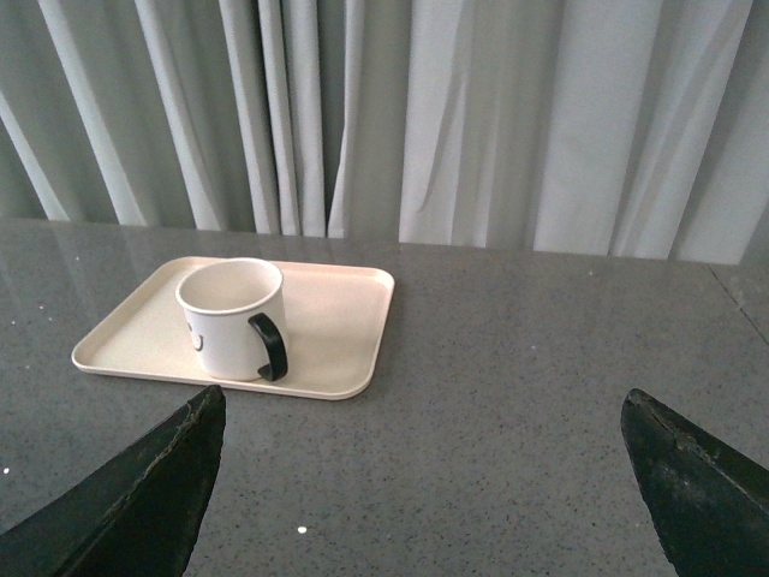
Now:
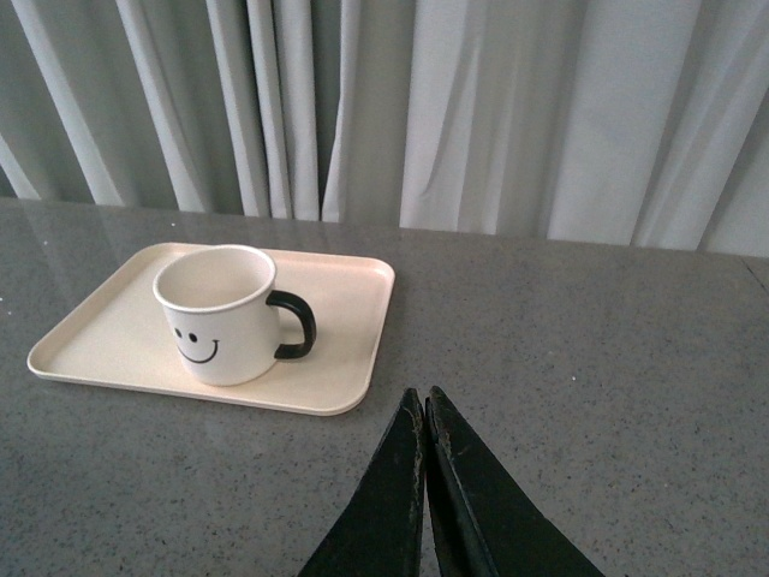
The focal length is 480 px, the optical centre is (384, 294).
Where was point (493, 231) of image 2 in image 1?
[483, 244]
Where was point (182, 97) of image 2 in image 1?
[202, 128]
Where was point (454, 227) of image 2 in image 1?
[448, 241]
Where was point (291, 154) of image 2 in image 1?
[300, 177]
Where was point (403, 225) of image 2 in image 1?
[401, 240]
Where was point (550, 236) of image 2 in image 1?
[536, 247]
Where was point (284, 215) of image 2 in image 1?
[293, 232]
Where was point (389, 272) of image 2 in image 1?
[390, 280]
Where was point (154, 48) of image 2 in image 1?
[179, 85]
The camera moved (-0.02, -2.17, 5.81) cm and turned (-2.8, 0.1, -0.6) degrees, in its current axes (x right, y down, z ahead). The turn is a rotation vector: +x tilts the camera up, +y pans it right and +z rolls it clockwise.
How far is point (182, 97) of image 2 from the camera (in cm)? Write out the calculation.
Match in image 1: (202, 128)
Lens distortion: small
Corrected for the turn = (202, 128) rotated by (2.8, -0.1, 0.6) degrees = (200, 99)
Parallax in x = 200 − 182 = 18 px
Pixels from centre = 200 − 384 = -184 px
Depth = (focal length × move right − pixels from centre × move ahead) ÷ parallax = (480 × (-0.02) − (-184) × 5.81) ÷ 18 = (-9.6 − (-1069.04)) ÷ 18 = 1059.44 ÷ 18 = 58.9 cm
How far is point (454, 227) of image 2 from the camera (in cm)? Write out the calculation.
Match in image 1: (448, 241)
Lens distortion: small
Corrected for the turn = (448, 241) rotated by (2.8, -0.1, 0.6) degrees = (448, 218)
Parallax in y = 218 − 227 = -9 px, too small to triangulate
Depth by eye ≈ 62.3 cm
